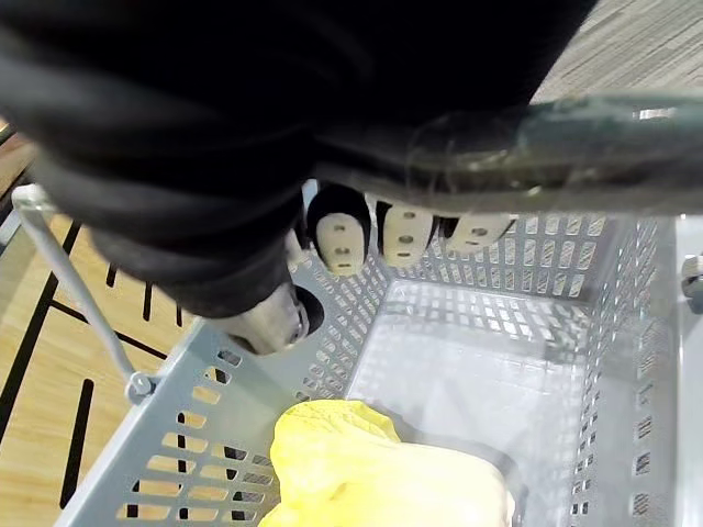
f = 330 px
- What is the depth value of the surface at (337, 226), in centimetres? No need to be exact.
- Approximately 9 cm
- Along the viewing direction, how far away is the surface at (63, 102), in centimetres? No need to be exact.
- Approximately 4 cm
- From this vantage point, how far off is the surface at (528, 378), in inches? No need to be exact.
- Approximately 12 in
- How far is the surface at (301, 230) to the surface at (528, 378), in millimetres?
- Approximately 310 mm
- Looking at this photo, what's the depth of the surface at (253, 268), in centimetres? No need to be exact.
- Approximately 7 cm
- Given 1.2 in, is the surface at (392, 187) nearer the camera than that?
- No
